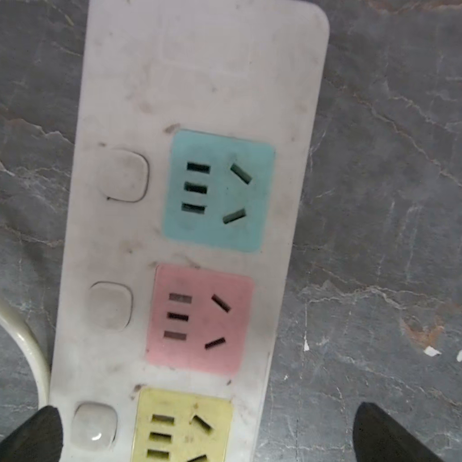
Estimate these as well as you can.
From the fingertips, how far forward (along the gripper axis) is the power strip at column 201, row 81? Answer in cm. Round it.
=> 5 cm
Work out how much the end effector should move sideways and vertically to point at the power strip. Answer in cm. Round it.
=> Left 0 cm and up 9 cm
